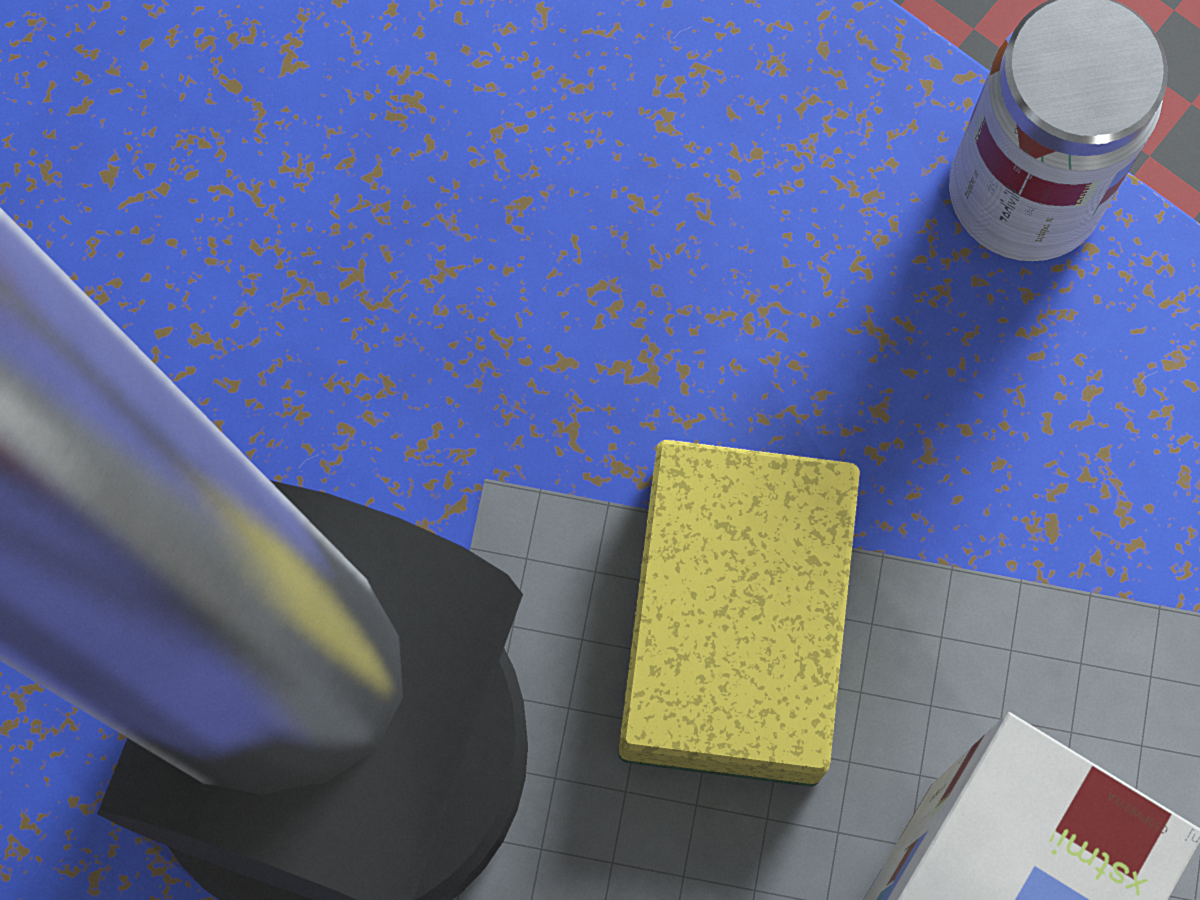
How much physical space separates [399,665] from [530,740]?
154mm

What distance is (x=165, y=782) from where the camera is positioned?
0.739m

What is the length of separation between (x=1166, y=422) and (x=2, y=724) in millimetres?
448

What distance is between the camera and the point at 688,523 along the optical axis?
88.0 centimetres

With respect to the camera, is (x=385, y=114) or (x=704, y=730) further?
(x=385, y=114)

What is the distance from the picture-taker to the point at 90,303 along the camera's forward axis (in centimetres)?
54.2

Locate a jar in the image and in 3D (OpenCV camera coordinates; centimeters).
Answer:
(1057, 127), at (15.6, -11.0, 83.4)

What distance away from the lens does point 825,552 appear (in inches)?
34.58

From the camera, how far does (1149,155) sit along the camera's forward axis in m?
1.951

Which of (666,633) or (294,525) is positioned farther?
(666,633)

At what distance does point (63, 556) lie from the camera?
537 millimetres

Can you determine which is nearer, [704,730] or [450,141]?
[704,730]

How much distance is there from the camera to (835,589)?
2.870ft

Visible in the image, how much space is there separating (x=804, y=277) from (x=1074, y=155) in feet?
0.441

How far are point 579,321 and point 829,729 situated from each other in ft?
0.617

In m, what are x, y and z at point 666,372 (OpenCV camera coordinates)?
(0.025, -0.030, 0.932)

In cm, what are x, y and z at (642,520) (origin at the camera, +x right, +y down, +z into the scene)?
(1.6, 2.6, 91.6)

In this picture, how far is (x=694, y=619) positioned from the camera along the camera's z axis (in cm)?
87.1
